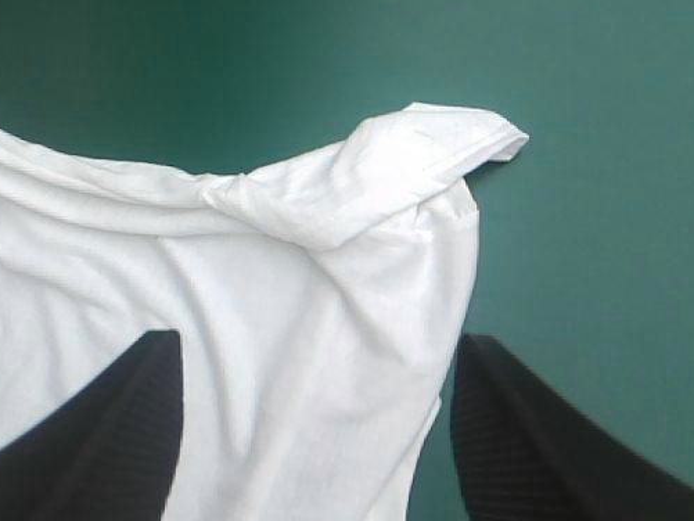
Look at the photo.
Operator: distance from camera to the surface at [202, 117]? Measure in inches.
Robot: 17.7
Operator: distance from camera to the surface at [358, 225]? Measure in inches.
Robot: 16.6
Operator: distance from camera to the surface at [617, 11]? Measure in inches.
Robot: 17.4
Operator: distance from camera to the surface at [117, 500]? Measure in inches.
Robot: 3.5
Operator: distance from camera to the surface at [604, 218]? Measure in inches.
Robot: 16.3
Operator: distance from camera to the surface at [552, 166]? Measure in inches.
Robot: 16.7
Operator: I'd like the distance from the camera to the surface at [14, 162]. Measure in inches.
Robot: 17.7
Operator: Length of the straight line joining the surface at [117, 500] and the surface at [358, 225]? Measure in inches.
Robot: 13.3
